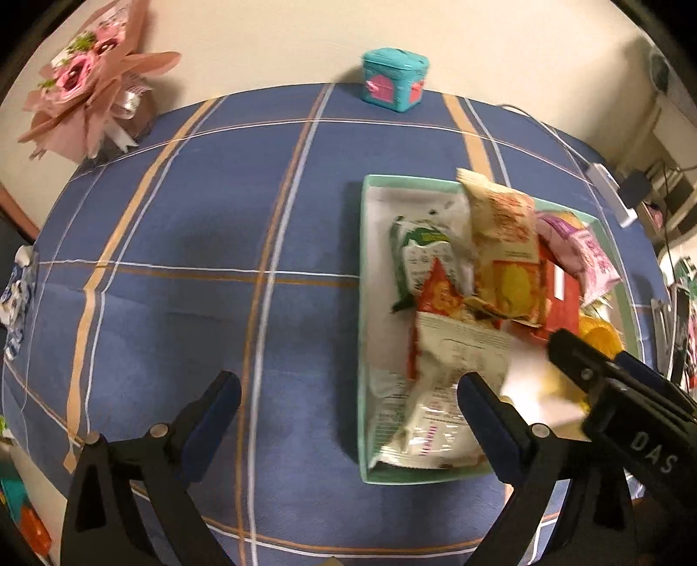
Distance of the white packet at (436, 392) relative to the spot at pixel (486, 306)? Give it in centimeters. Digits only. 6
From where this photo was taken, how far away is the spot at pixel (312, 196)? Give it in centimeters. Digits only. 24
For my depth test, please say which of the white packet at (436, 392) and the spot at pixel (486, 306) is the farther object. spot at pixel (486, 306)
From this vantage point, how far off is the spot at pixel (135, 362)? Give it in centimeters. Digits only. 18
Depth reading at the spot at pixel (129, 211)? Give it in centimeters. Digits only. 25
Distance of the spot at pixel (185, 358) from the lens? Give it in centimeters. Digits only. 18
